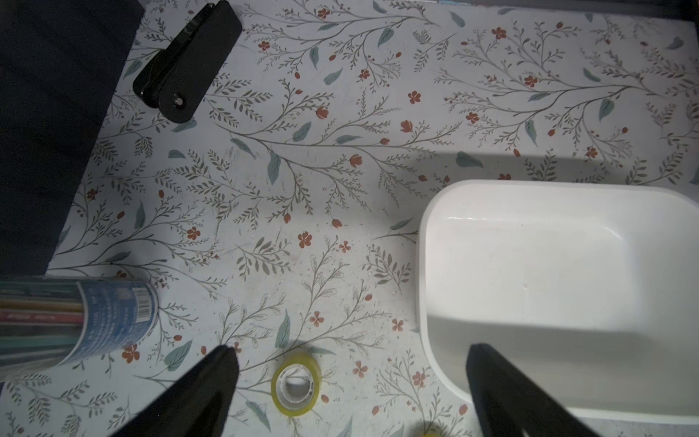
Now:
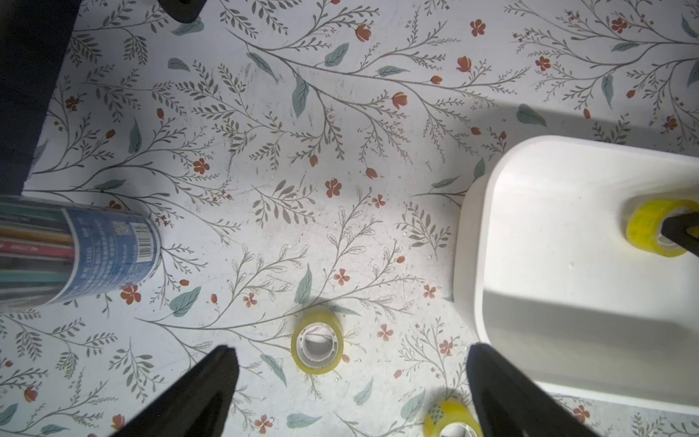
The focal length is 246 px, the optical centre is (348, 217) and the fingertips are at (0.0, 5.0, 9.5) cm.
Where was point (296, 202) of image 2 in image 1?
[273, 255]
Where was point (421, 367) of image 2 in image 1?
[397, 401]
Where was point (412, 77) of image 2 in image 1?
[364, 142]
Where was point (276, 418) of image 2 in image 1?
out of view
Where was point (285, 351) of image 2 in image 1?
[268, 396]
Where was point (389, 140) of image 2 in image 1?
[349, 194]
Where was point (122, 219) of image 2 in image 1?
[126, 285]
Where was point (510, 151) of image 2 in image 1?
[436, 196]
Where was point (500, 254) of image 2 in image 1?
[456, 283]
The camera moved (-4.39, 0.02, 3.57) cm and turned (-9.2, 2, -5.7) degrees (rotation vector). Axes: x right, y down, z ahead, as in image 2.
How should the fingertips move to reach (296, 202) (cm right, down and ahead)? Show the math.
Same point in image 1: (273, 255)
Lens distortion: small
Without the rotation = (273, 255) rotated by (9.2, -2, 5.7) degrees = (263, 207)
Disparity in x = 263 − 296 = -33 px
Pixels from centre = 263 − 348 = -85 px
Depth = (focal length × move right − pixels from centre × move ahead) ÷ disparity = (246 × (-4.39) − (-85) × 3.57) ÷ (-33) = (-1079.94 − (-303.45)) ÷ (-33) = -776.49 ÷ (-33) = 23.5 cm
Right of the camera = (x − centre x) × depth ÷ focal length = (296 − 348) × 23.5 ÷ 246 = -5.0 cm
Down from the camera = (y − centre y) × depth ÷ focal length = (202 − 217) × 23.5 ÷ 246 = -1.4 cm
From the fingertips = (right, down, depth) − fingertips = (-5.0, -1.4, 23.5) − (0.0, 5.0, 9.5) = (-5.0, -6.4, 14.0) cm
Between the fingers? no
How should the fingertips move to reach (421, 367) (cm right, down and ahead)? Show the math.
Same point in image 1: (397, 401)
Lens distortion: small
Without the rotation = (397, 401) rotated by (9.2, -2, 5.7) degrees = (369, 348)
Disparity in x = 369 − 421 = -52 px
Pixels from centre = 369 − 348 = 21 px
Depth = (focal length × move right − pixels from centre × move ahead) ÷ disparity = (246 × (-4.39) − 21 × 3.57) ÷ (-52) = (-1079.94 − 74.97) ÷ (-52) = -1154.91 ÷ (-52) = 22.2 cm
Right of the camera ≈ 6.6 cm
Down from the camera ≈ 12.6 cm
From the fingertips = (right, down, depth) − fingertips = (6.6, 12.6, 22.2) − (0.0, 5.0, 9.5) = (6.6, 7.6, 12.7) cm
Between the fingers? no
